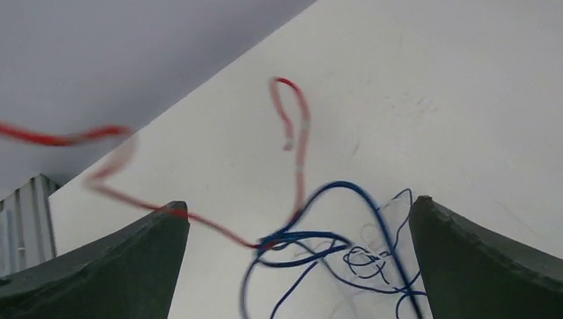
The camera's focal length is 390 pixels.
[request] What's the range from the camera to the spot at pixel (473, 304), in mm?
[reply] 94 mm
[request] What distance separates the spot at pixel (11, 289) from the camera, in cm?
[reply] 7.2 cm
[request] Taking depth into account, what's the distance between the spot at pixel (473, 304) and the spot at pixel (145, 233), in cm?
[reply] 9.1 cm
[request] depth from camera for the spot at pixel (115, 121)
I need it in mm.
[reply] 629 mm
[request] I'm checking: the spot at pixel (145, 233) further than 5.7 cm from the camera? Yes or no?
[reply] yes
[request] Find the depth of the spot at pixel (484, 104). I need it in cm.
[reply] 39.6 cm
